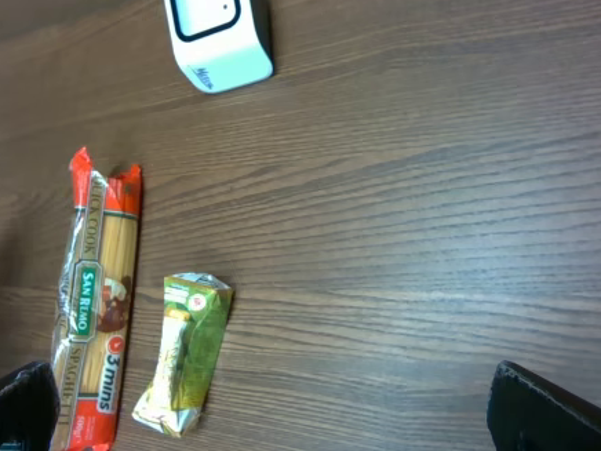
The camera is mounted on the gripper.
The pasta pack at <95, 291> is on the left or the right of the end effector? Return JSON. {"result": "left"}
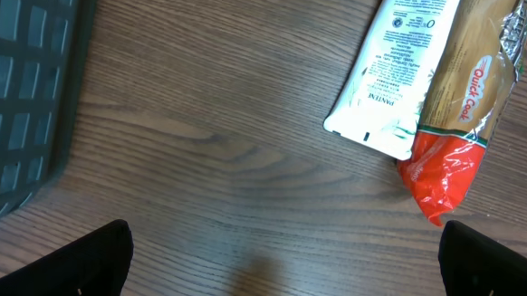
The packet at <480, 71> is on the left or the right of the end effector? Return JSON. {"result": "right"}
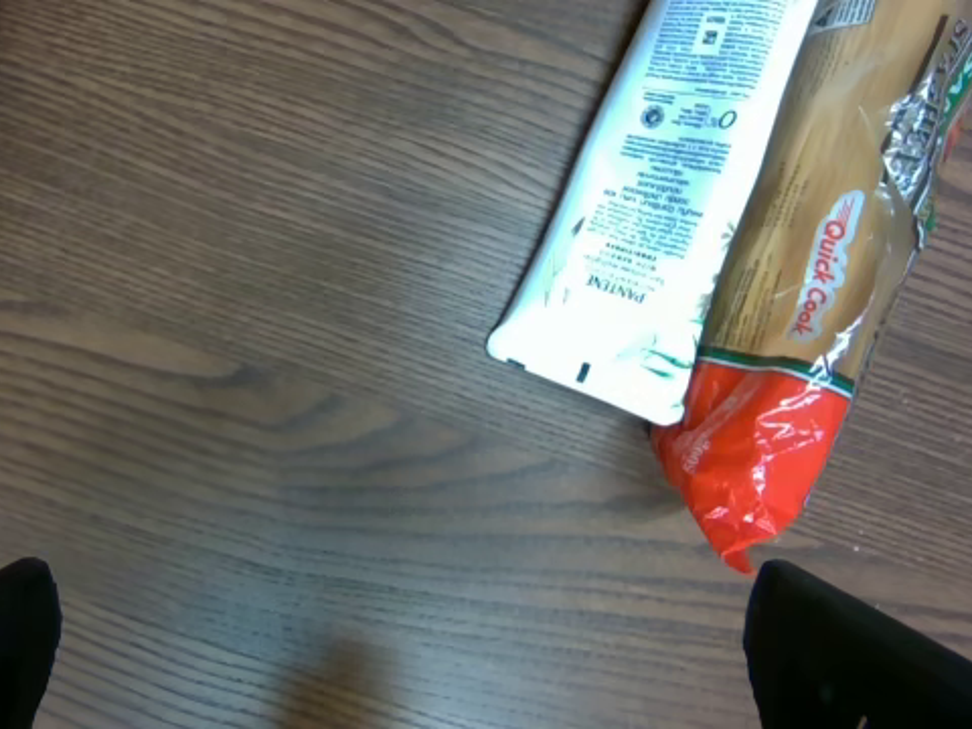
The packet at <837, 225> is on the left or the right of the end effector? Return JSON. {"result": "right"}
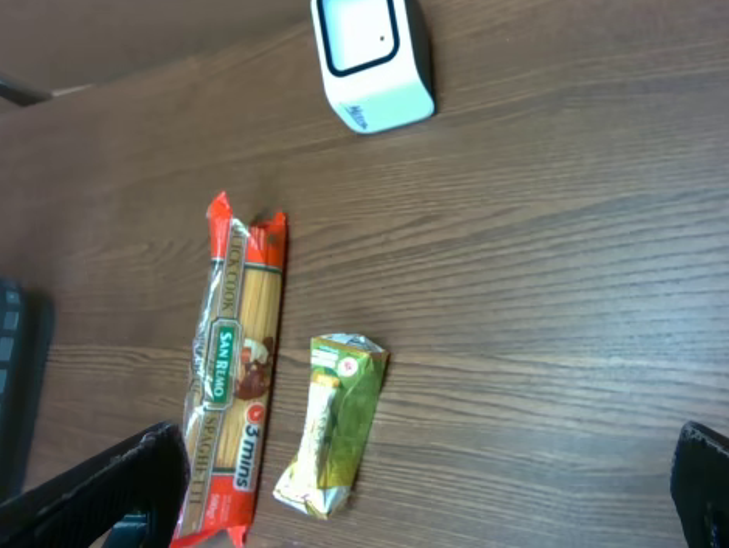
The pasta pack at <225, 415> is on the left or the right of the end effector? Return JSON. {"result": "left"}
